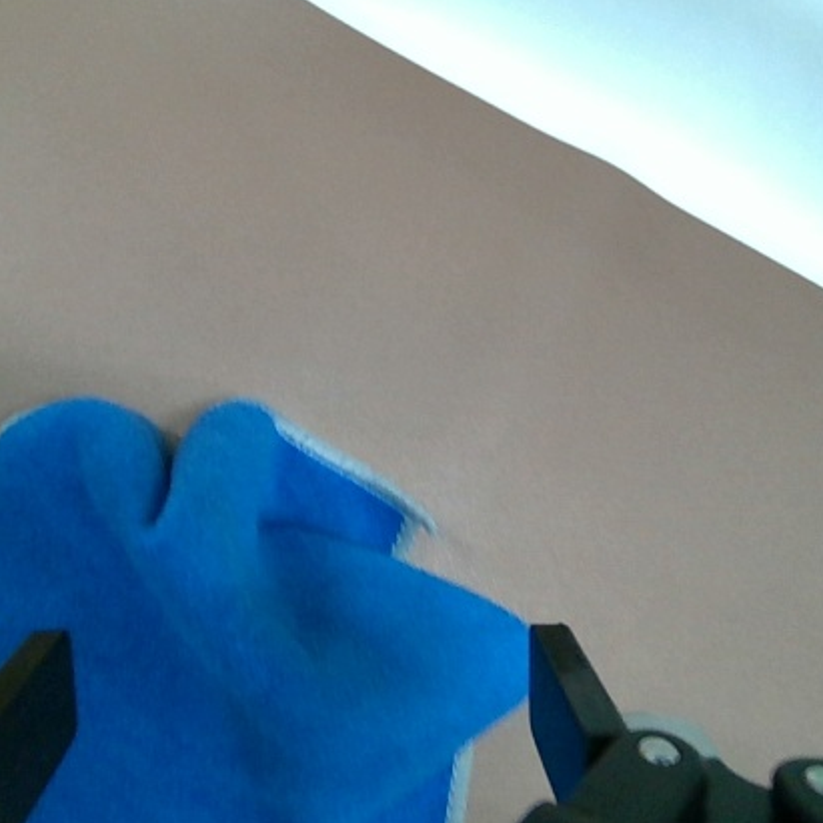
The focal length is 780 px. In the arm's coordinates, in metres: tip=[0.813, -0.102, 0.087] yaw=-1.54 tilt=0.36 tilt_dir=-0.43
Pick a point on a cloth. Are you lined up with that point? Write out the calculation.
Cloth: at (241, 655)
Where the gripper would land: (292, 620)
Gap right in the image ≈ -0.012 m
Gap up in the image ≈ -0.006 m
Image right, in the arm's axes = (cos(yaw), sin(yaw)) = (cos(-1.54), sin(-1.54)) = (0.031, -1.000)
Image up, in the arm's axes = (-sin(yaw), cos(yaw)) = (1.000, 0.031)
Move = gap right * image right + gap up * image up = -0.012 * (0.031, -1.000) + (-0.006) * (1.000, 0.031) = (-0.006, 0.012) m
New position = tip + move = (0.813, -0.102) + (-0.006, 0.012) = (0.807, -0.090) m
Distance to move = sqrt((-0.006)^2 + 0.012^2) = 0.013 m
Lined up (within 0.02 m)? 0.013 < 0.02, so yes
